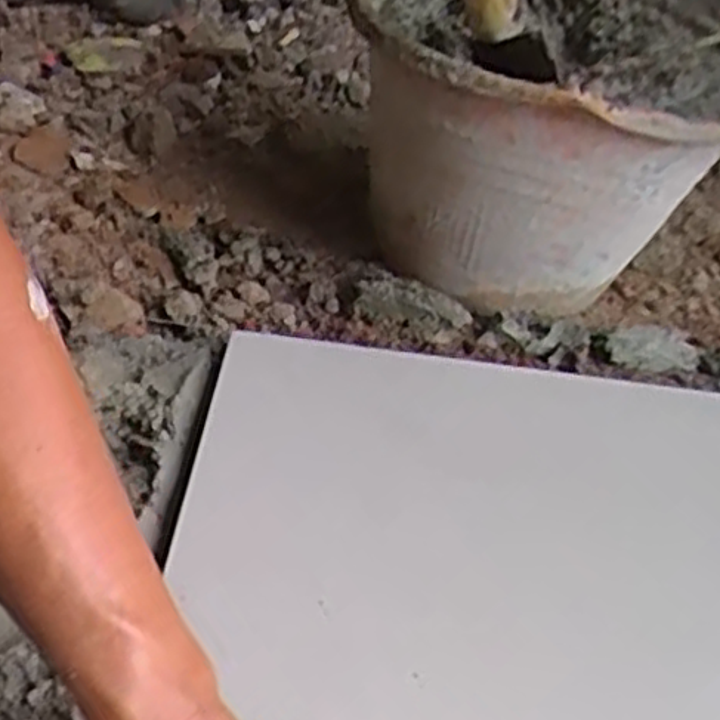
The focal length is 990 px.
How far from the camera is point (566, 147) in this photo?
0.636m

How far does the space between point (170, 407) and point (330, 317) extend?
0.537ft

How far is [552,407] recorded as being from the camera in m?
0.636

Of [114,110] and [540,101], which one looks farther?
[114,110]

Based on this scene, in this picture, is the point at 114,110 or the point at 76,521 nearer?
the point at 76,521

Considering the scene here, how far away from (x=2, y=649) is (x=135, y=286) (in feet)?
1.040

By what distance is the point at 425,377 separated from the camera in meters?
0.668

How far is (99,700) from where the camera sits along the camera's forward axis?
1.116 ft

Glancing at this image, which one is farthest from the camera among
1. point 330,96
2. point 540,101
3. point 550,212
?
point 330,96

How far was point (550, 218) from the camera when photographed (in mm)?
683

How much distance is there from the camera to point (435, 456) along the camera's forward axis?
0.651 meters

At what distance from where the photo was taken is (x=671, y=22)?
74.8 centimetres

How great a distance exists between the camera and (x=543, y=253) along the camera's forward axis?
0.699 meters

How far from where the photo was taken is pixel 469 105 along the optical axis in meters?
0.642

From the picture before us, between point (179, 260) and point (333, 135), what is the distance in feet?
0.861

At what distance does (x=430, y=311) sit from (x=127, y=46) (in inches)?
18.55

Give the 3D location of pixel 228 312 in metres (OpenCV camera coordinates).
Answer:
(-0.096, -0.034, 0.720)

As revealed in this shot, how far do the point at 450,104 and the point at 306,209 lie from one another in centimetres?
19.9

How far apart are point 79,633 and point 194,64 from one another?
735 mm

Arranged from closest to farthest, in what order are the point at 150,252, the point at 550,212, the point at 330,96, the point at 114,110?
the point at 550,212
the point at 150,252
the point at 114,110
the point at 330,96

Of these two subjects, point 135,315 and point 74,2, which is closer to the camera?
point 135,315

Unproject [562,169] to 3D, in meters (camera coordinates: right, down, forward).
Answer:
(0.129, -0.121, 0.648)

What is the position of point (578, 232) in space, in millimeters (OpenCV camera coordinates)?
(150, -87, 694)
